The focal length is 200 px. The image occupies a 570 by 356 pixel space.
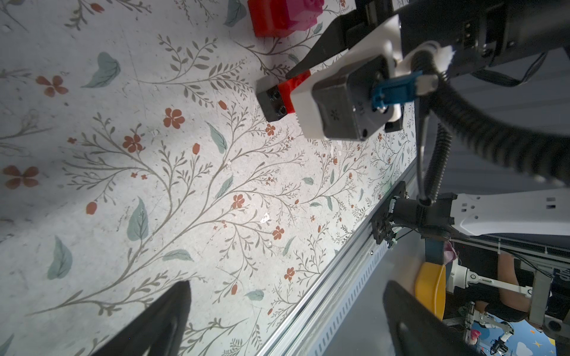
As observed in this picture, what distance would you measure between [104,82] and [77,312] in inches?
5.94

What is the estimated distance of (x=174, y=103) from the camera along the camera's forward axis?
0.556ft

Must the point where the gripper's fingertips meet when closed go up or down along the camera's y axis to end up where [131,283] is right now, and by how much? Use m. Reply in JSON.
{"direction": "down", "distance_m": 0.027}

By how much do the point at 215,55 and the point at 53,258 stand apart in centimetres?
18.9

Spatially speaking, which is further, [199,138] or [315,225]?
[315,225]

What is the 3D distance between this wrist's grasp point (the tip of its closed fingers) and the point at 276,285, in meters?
0.19

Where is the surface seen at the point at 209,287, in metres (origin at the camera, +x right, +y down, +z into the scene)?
(-0.075, 0.104, 0.201)

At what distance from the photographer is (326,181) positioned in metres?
0.32

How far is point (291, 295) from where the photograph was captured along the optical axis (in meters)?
0.28

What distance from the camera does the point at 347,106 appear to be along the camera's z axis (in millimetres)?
105

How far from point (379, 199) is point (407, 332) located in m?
0.43

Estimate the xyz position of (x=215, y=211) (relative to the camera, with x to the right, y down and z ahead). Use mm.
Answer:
(-68, 31, 200)

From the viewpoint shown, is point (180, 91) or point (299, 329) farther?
point (299, 329)

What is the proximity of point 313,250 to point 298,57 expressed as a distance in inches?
10.30

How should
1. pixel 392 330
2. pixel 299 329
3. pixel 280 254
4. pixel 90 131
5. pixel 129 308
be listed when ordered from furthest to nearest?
pixel 299 329
pixel 280 254
pixel 129 308
pixel 90 131
pixel 392 330

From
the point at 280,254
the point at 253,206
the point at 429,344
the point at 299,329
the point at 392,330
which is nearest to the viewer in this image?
the point at 429,344

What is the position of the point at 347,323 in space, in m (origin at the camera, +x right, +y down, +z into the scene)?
(0.127, 0.274, 0.401)

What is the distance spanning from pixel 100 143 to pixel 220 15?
149mm

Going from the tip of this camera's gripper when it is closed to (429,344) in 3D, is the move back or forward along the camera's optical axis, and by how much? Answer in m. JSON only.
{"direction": "back", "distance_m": 0.030}

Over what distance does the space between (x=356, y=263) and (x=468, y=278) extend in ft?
3.79

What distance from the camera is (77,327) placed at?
13.8 cm

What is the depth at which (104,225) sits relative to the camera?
5.68 inches

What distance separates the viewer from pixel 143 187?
0.522ft

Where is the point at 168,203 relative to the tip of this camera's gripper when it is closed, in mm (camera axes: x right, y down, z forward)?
(-99, -30, 76)

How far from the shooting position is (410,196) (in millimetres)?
630

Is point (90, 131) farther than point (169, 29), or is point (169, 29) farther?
point (169, 29)

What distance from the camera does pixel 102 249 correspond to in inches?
5.69
